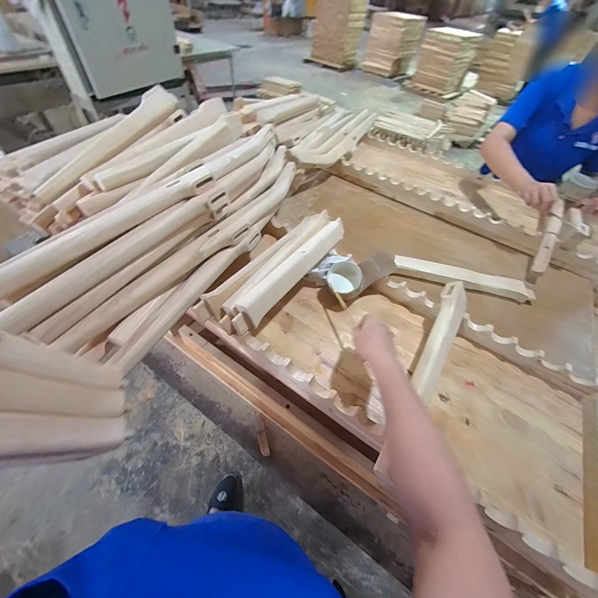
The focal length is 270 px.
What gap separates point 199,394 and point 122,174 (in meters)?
0.546

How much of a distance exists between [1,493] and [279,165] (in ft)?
5.420

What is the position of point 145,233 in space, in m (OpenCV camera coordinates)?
(-0.273, -0.117, 0.481)

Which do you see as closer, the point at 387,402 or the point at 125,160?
the point at 387,402

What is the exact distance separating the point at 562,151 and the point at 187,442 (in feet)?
6.117

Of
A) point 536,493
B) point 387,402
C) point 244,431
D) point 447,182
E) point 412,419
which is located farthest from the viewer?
point 447,182

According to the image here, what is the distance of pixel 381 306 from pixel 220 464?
1074 mm

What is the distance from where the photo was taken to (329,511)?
1.836 ft

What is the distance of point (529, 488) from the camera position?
1.452 feet

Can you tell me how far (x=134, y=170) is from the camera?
63.9 cm

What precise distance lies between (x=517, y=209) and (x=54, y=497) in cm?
210.4

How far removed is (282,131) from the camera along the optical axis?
1.188 m

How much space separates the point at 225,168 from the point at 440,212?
72.4 centimetres

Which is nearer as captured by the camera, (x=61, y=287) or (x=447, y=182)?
(x=61, y=287)

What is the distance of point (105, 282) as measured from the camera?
444 mm

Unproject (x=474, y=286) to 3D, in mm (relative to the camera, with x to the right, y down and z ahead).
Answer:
(474, -33, 732)

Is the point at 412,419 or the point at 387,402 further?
the point at 387,402

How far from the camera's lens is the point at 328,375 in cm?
53.0

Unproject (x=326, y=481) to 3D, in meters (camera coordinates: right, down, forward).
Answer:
(0.060, 0.398, 0.591)

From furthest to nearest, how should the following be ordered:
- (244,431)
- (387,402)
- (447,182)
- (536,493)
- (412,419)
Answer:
1. (447,182)
2. (244,431)
3. (536,493)
4. (387,402)
5. (412,419)

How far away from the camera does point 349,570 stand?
3.337 ft

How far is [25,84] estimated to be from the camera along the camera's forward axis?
1602 millimetres

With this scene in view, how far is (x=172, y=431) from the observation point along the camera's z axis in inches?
50.62
